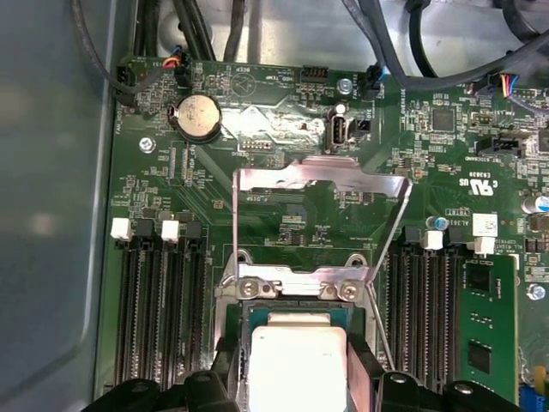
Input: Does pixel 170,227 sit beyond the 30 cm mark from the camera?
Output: No
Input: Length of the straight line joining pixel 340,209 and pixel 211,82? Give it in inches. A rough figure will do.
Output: ~3 in
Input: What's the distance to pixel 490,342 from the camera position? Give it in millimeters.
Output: ~143 mm
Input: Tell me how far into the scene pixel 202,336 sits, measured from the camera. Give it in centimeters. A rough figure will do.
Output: ~15 cm
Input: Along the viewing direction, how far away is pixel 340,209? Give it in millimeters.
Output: ~165 mm
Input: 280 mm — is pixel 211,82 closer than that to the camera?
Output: Yes
